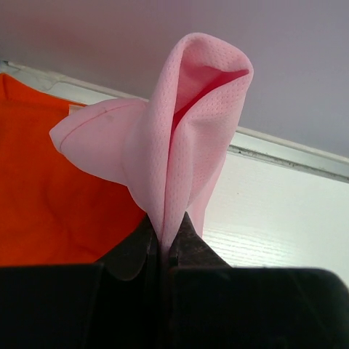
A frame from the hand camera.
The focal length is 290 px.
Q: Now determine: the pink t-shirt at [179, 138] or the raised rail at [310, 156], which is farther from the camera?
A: The raised rail is the farther one.
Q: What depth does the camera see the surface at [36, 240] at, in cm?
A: About 26.8 centimeters from the camera.
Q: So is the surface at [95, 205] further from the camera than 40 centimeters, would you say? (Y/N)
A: N.
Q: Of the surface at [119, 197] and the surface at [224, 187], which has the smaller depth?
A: Going with the surface at [119, 197].
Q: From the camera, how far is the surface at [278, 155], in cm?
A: That's 40.2 centimeters.
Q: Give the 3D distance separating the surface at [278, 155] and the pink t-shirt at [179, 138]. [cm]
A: approx 33.6 centimeters
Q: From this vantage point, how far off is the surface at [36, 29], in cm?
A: That's 25.0 centimeters.
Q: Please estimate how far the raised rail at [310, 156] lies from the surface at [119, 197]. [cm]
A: Approximately 29.1 centimeters.
